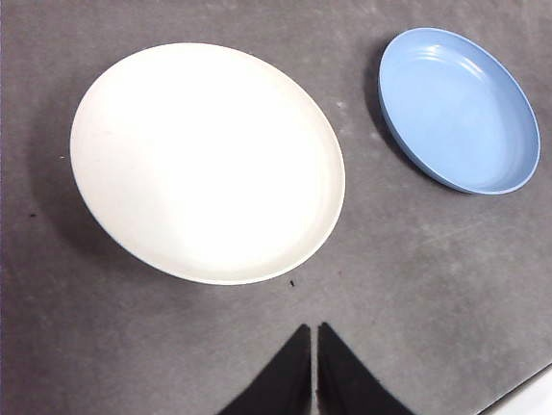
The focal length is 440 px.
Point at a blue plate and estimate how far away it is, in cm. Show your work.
Position in the image: (460, 108)
Edge pixels: (388, 44), (526, 183)
Span in pixels = √((526 - 388)² + (183 - 44)²) = 196 px
True span ≈ 20.1 cm
Depth = focal length · true span / span in pixels = 440 · 20.1 / 196 = 45.1 cm
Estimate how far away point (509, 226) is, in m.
0.452
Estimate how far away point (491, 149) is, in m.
0.480
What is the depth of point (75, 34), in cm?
34.7
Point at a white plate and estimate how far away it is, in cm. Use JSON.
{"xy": [207, 162], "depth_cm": 35.0}
